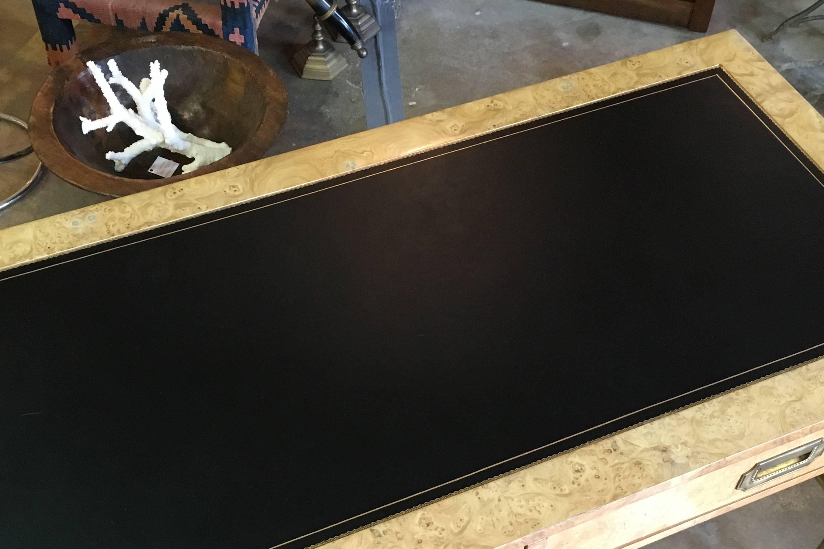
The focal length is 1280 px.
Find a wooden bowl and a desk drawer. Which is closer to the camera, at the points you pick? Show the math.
Wooden bowl: at (190, 95), depth ≈ 224.9 cm
Desk drawer: at (773, 473), depth ≈ 163.9 cm
Compare the depths: 163.9 < 224.9
Answer: desk drawer
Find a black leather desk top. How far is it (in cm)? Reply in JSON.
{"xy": [353, 358], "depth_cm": 161.8}
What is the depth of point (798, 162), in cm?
180.7
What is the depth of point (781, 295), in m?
1.677
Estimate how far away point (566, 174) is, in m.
1.808
